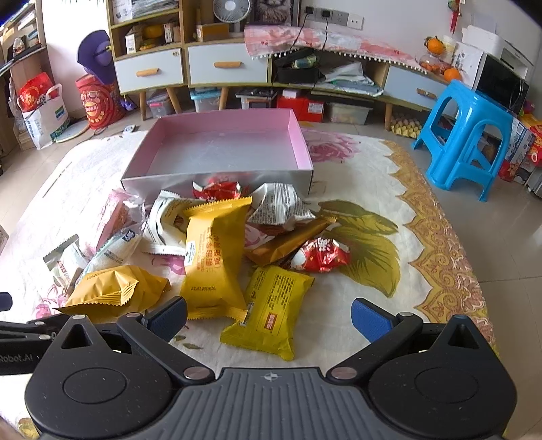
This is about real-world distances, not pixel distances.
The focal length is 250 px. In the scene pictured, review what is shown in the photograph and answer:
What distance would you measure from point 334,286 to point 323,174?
0.19 meters

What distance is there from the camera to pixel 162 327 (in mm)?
98

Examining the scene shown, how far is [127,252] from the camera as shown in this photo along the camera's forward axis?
0.779ft

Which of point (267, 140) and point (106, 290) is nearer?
point (106, 290)

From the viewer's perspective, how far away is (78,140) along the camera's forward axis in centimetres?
105.6

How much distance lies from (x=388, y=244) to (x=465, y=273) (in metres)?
0.13

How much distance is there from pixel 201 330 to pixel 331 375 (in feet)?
0.60

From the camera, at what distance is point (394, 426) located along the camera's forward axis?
3.6 centimetres

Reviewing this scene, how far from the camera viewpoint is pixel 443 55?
0.86 m

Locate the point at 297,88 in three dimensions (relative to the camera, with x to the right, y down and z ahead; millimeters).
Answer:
(115, -705, 1025)

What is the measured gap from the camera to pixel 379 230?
30.3 centimetres

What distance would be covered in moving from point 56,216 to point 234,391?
1.427 ft

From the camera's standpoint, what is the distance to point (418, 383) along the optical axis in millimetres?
46

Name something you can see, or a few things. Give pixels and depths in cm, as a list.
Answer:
- empty pink-lined box (298, 138): 36.6 cm
- blue plastic stool (471, 135): 70.2 cm
- tall yellow pack (213, 257): 20.8 cm
- red pack (320, 254): 24.2 cm
- flat yellow pack (271, 310): 20.8 cm

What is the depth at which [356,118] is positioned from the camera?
113.6cm

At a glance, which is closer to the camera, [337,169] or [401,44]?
[337,169]

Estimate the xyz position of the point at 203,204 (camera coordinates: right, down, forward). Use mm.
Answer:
(-75, -37, 263)

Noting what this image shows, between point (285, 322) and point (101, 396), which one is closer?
point (101, 396)
